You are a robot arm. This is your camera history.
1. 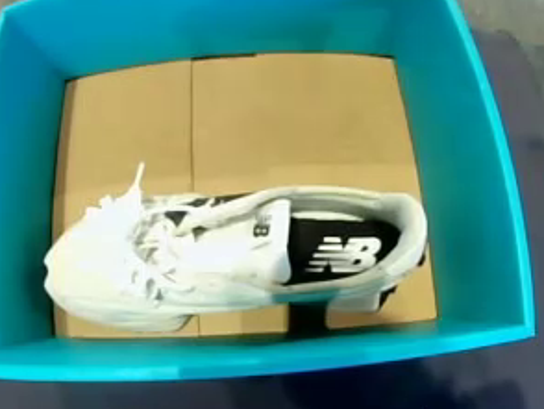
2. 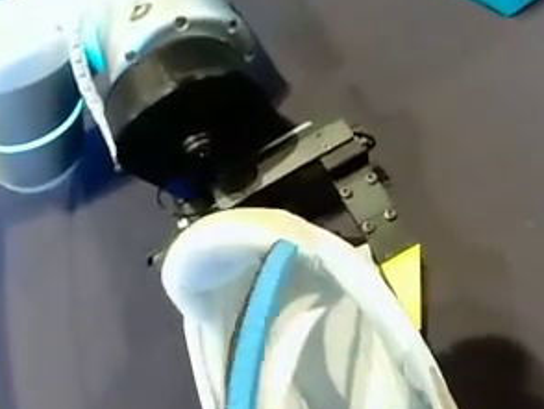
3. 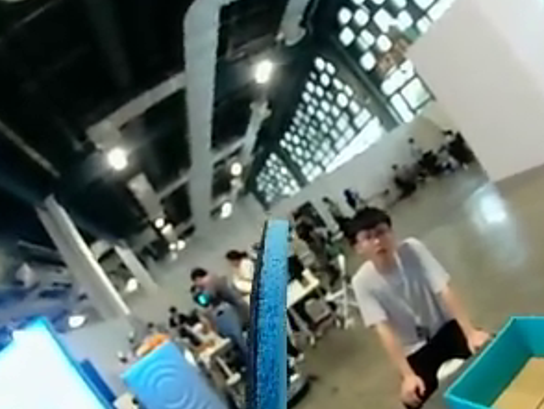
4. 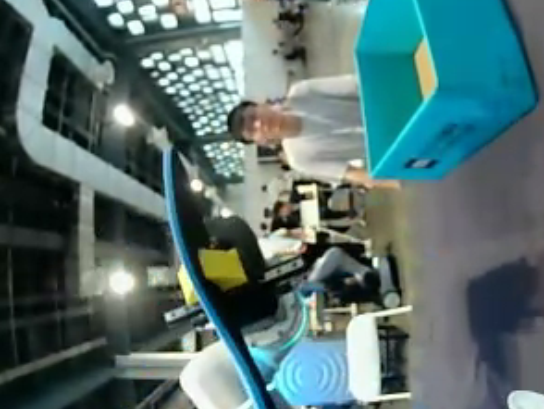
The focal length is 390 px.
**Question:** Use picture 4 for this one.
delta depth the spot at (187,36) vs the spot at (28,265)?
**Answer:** 86.1 inches

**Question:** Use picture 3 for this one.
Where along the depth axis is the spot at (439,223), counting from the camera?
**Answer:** 217.5 inches

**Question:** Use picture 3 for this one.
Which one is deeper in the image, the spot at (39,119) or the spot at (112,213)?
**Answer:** the spot at (112,213)

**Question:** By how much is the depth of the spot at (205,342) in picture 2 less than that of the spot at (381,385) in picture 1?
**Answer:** 6.4 inches

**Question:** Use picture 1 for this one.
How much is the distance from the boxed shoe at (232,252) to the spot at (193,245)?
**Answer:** 1.1 inches

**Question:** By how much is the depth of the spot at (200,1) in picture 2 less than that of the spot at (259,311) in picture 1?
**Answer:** 3.9 inches

